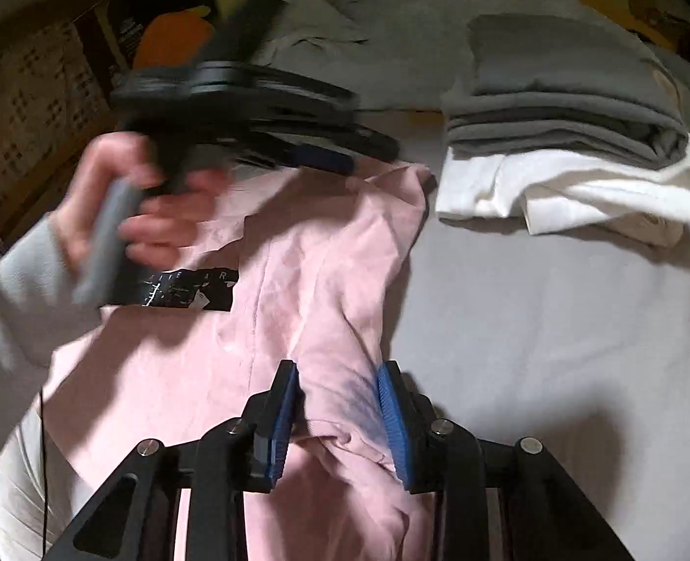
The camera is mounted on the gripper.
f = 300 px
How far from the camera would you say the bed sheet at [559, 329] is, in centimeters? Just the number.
11.8
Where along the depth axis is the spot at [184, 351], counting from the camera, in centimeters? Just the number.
17.1
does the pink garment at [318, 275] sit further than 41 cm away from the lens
Nope.
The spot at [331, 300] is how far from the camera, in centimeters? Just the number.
14.9
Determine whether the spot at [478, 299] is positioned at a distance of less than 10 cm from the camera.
Nope.
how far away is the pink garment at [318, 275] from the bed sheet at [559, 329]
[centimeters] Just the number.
13.0
